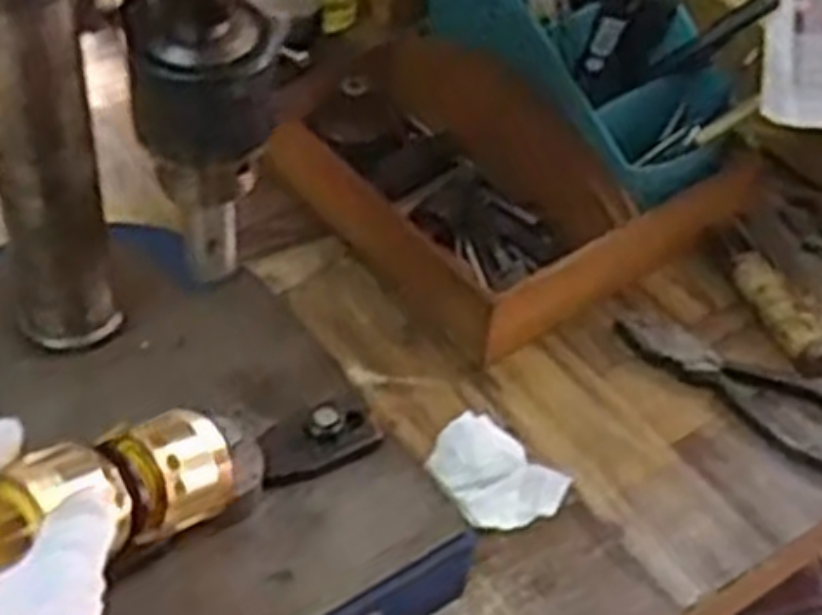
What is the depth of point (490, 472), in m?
0.540
